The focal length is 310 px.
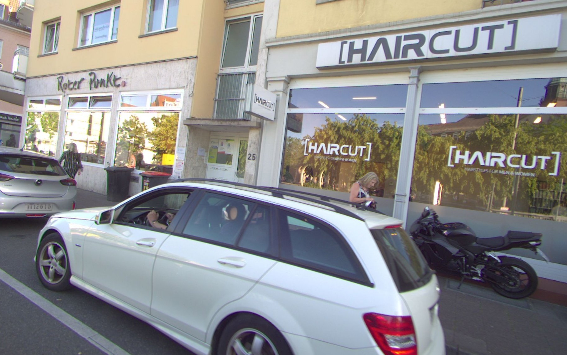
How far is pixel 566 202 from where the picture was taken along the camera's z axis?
7.97 meters

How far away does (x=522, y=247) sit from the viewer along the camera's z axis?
14.3 ft

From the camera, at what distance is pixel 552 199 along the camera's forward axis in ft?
27.8

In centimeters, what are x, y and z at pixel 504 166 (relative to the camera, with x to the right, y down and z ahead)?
(378, -17, 526)

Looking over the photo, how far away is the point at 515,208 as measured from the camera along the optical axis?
909cm

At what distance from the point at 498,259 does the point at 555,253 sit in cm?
118

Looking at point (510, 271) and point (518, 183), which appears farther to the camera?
point (518, 183)

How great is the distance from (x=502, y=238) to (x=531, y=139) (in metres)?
6.18

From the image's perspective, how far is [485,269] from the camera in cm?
467

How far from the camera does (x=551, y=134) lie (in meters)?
8.82

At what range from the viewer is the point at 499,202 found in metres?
9.29

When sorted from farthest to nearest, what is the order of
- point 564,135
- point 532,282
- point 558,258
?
point 564,135 → point 558,258 → point 532,282

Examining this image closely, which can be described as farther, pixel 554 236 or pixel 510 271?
pixel 554 236

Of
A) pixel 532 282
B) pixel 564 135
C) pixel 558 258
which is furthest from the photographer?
pixel 564 135

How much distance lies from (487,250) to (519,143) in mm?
6347

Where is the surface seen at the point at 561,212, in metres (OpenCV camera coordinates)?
(7.24, 0.88, 8.02)

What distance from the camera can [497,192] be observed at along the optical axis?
9.33 metres

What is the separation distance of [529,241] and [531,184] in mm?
5936

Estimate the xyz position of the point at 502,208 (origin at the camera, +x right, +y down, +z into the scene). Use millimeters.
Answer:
(6589, 881, 9246)

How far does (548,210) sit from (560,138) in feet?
6.48

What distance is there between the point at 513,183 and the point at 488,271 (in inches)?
236

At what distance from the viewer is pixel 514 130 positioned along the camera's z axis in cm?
925

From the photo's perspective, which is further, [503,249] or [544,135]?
[544,135]
